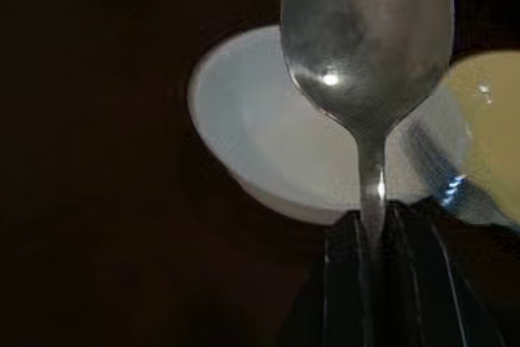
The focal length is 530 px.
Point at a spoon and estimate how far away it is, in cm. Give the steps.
Position in the image: (366, 4)
Opposite edges: (283, 53), (447, 59)
Span in the image = sqrt((447 - 283)^2 + (59 - 53)^2) = 164 px
True span ≈ 3.9 cm
Depth = focal length * true span / span in the image = 530 * 3.9 / 164 = 12.6 cm
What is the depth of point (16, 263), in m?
0.249
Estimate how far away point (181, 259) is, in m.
0.264
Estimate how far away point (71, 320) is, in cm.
23.6
